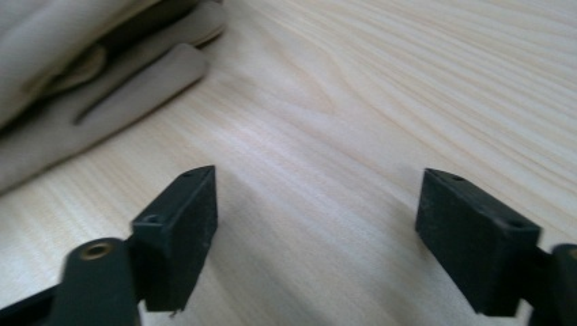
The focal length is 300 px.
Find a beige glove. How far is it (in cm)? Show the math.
Location: (67, 122)
Edge pixels: (96, 76), (126, 123)
Apparent size = √((126 − 96)² + (123 − 76)²) = 56 px
Real size ≈ 2.3 cm
Depth = focal length × real size ÷ apparent size = 300 × 2.3 ÷ 56 = 12.3 cm
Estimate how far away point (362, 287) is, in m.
0.10
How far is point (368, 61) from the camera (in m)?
0.14
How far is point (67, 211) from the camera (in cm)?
10.9
